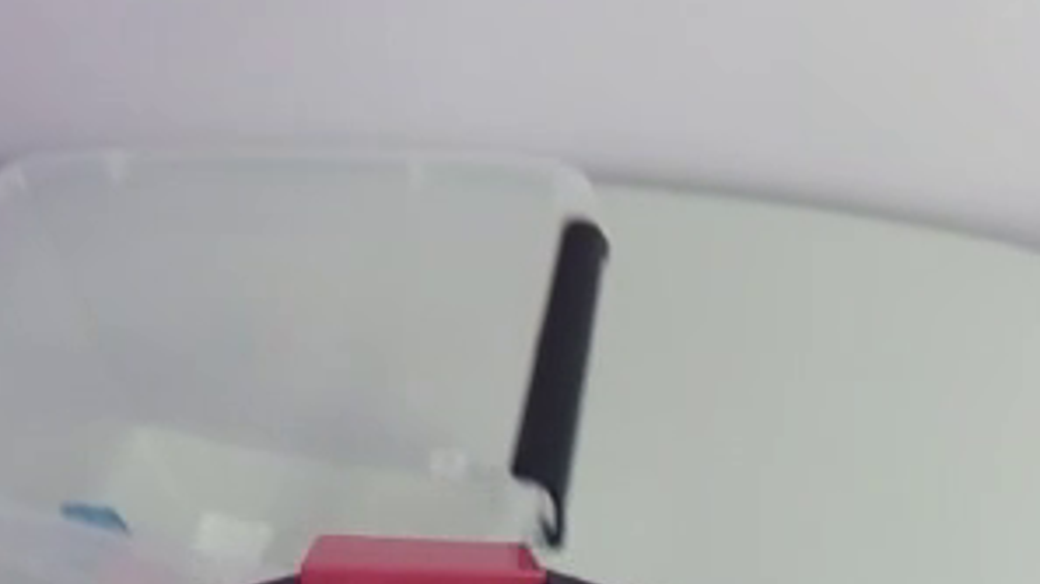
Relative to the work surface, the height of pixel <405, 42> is eleven centimetres.
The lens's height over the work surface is thirty-four centimetres.
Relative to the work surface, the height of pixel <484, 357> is eight centimetres.
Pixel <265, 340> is eight centimetres above the work surface.
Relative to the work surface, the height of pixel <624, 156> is two centimetres.
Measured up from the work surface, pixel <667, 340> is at zero centimetres.
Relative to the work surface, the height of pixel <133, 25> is fourteen centimetres.
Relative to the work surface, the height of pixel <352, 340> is eight centimetres.
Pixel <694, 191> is zero centimetres above the work surface.
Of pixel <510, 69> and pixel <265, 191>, pixel <265, 191> is higher.
